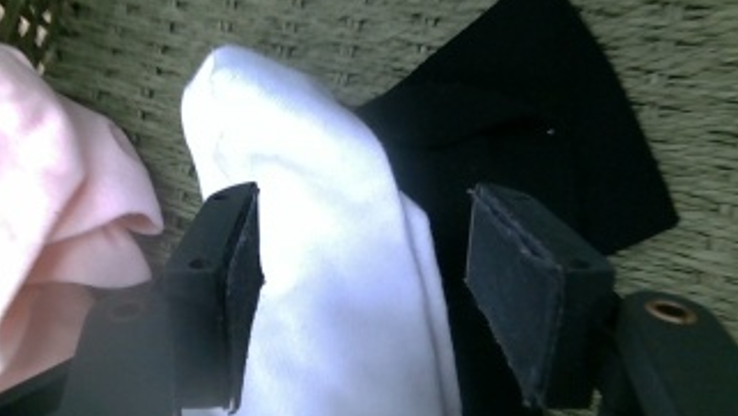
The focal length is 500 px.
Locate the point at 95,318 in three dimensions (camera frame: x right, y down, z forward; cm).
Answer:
(-3.7, 1.5, 6.5)

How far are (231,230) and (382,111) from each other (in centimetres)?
10.3

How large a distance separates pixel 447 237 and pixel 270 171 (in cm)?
6.1

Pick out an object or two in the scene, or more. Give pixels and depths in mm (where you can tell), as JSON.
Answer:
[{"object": "white sock", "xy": [329, 203]}, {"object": "black cloth", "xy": [536, 99], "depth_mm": 160}]

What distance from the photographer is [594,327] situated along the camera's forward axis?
0.07 m

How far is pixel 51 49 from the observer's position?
8.09 inches

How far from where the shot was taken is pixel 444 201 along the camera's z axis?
0.547 feet

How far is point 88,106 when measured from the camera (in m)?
0.20

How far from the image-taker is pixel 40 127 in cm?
15.8

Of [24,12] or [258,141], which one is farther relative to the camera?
[24,12]

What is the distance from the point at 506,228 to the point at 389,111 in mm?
92

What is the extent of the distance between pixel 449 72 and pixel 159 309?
127 millimetres

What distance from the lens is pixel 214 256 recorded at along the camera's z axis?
73 mm

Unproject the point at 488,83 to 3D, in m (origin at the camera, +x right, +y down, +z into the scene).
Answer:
(0.038, -0.040, 0.162)

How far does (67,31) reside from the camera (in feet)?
0.68

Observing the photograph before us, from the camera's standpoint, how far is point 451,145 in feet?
0.54
